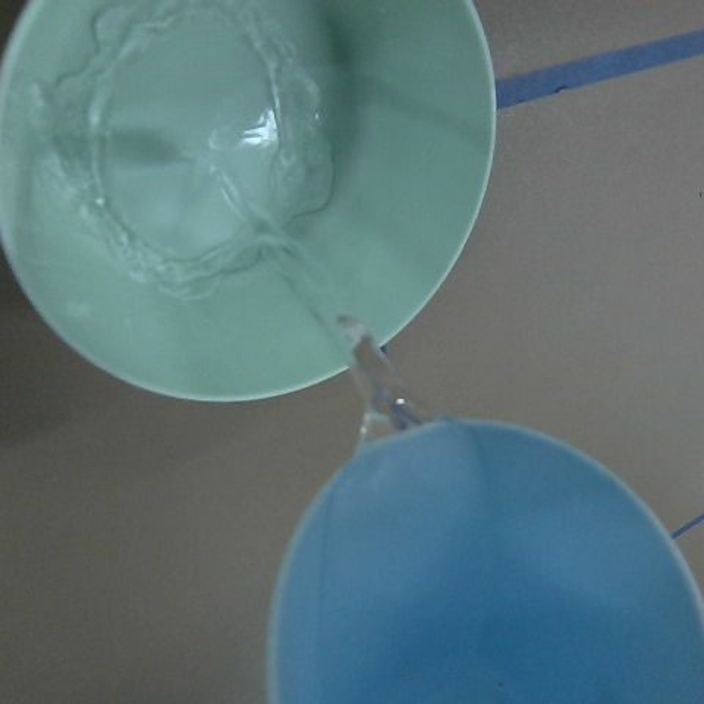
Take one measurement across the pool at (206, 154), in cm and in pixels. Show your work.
Actual span ≈ 7.5 cm
Endpoints: (93, 41), (297, 245)
Span in pixels = √((297 − 93)² + (245 − 41)²) = 288 px
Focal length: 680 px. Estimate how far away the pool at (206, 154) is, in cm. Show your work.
Depth = focal length × actual span ÷ span in pixels = 680 × 7.5 ÷ 288 = 17.7 cm
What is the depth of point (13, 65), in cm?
11.2
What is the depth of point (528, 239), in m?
0.273
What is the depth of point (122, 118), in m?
0.163
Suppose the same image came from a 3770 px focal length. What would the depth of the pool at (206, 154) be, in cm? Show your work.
Depth = focal length × actual span ÷ span in pixels = 3770 × 7.5 ÷ 288 = 98.2 cm
